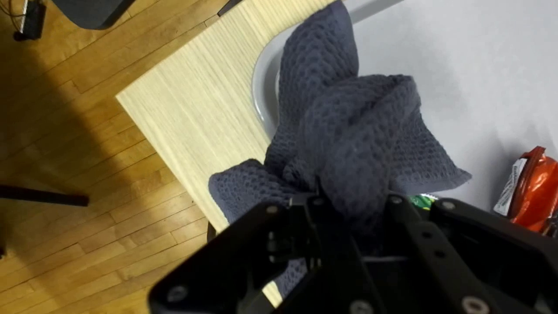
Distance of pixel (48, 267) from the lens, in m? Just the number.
1.339
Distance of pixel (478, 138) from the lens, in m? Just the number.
0.300
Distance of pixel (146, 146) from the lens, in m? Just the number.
1.129
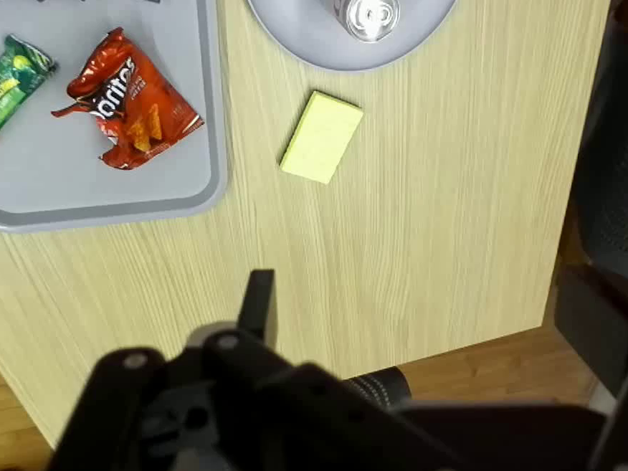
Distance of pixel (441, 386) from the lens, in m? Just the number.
2.395
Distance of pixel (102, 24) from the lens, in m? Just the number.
0.543
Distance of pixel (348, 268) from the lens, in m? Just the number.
0.822
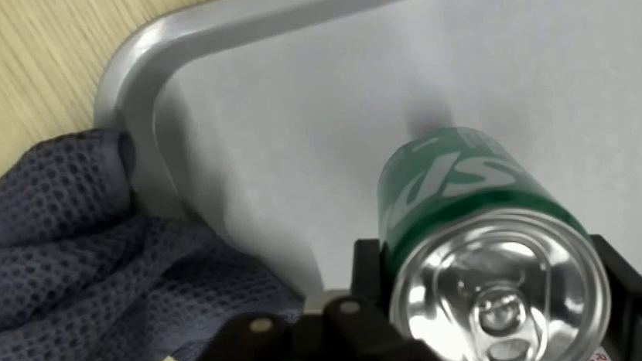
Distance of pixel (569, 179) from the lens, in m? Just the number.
0.261
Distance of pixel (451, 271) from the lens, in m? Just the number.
0.139
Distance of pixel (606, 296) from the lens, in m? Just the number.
0.131
